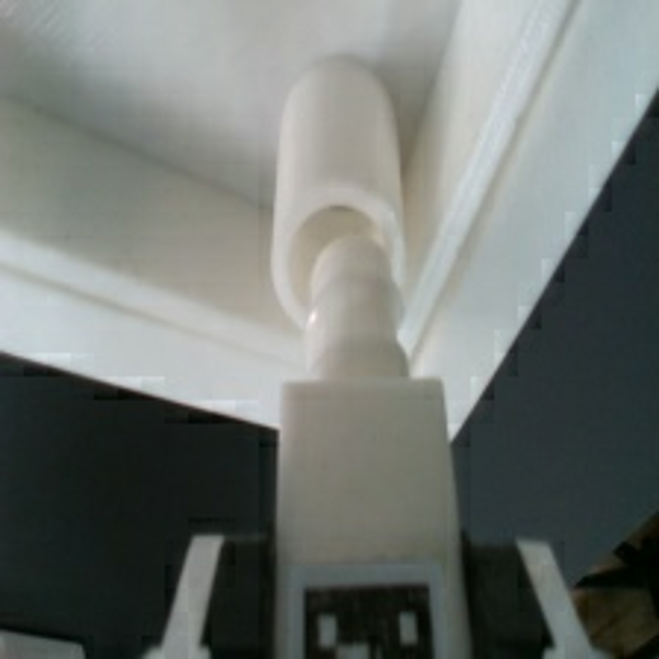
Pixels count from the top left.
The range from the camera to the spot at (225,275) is 12.0cm.
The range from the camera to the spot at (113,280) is 11.1cm.
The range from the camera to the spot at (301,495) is 7.1cm.
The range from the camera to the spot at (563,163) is 9.5cm.
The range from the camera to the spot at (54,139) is 11.9cm.
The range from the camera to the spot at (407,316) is 11.9cm.
